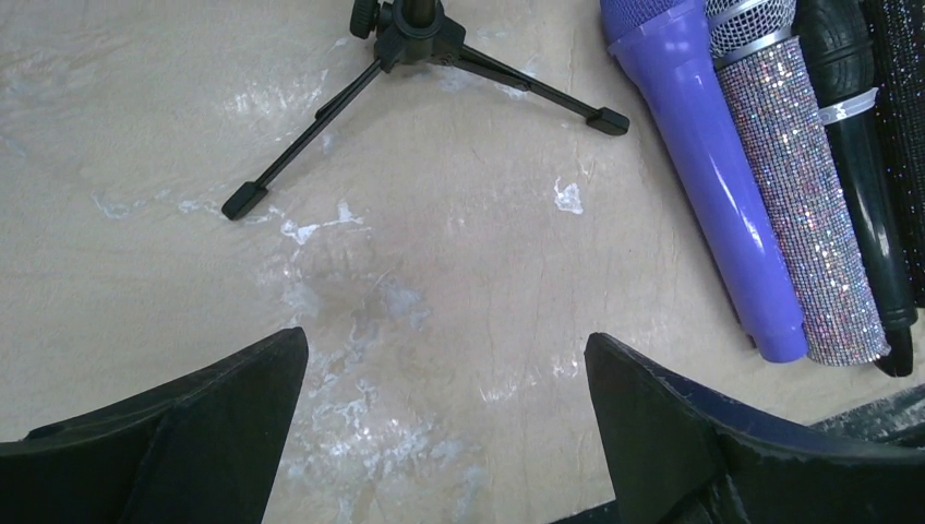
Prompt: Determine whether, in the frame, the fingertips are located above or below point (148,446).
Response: Above

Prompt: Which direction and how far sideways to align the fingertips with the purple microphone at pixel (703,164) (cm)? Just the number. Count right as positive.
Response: 13.2

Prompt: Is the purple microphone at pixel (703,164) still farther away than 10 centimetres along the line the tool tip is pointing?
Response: Yes

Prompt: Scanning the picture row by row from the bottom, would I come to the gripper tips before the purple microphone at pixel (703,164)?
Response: Yes

